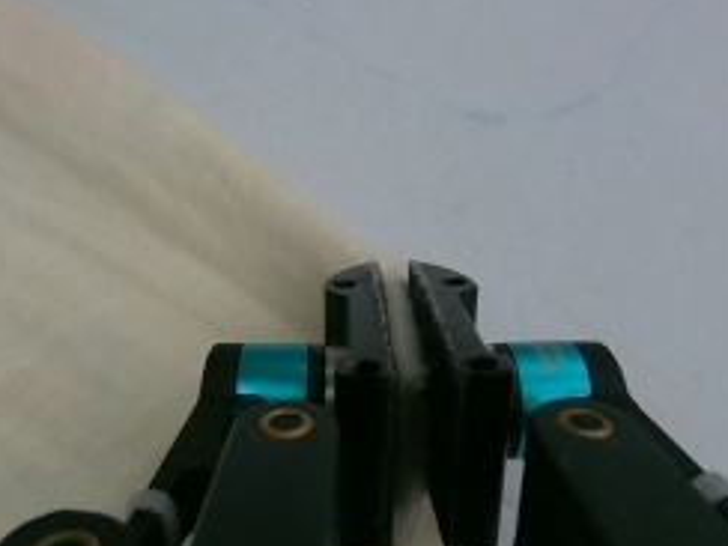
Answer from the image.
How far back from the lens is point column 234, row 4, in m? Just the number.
0.165
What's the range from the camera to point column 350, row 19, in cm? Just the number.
16.7
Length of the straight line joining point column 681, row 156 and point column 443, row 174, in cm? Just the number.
5.9
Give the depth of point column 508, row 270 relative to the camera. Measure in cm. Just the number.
13.1
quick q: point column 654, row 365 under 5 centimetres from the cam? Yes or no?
No.
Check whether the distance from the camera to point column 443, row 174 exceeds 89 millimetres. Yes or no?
Yes.
